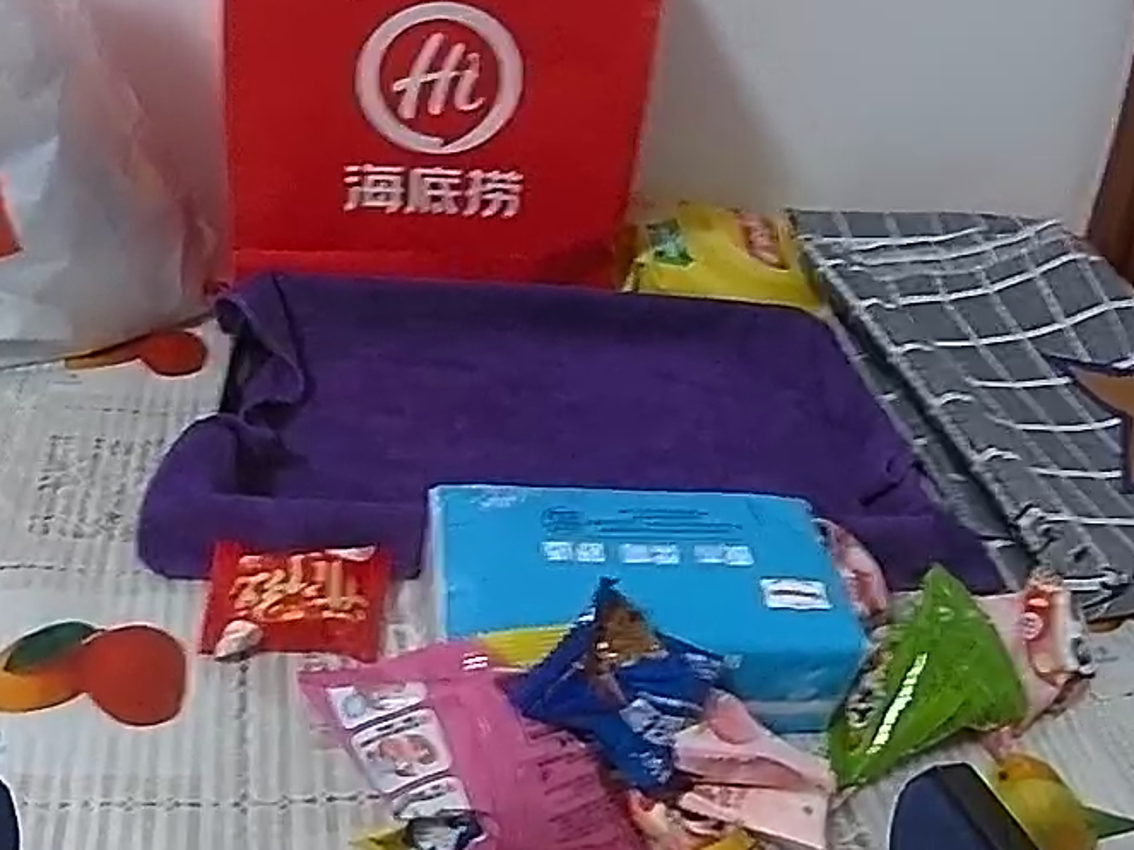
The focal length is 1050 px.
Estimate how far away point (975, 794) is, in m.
0.096
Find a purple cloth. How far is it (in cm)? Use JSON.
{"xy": [529, 397], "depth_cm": 55.8}
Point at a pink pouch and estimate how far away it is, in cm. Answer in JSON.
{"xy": [495, 790], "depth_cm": 30.1}
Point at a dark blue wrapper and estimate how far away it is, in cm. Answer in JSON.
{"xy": [623, 679], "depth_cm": 32.0}
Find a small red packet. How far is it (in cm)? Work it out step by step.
Pixel: (298, 602)
Endpoints: (206, 600), (388, 609)
Apparent size = √((388 - 206)² + (609 - 600)²) = 182 px
Physical size ≈ 7.2 cm
Distance = focal length · physical size / apparent size = 1050 · 7.2 / 182 = 41.5 cm
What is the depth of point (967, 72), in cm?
67.5
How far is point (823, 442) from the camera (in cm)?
52.9
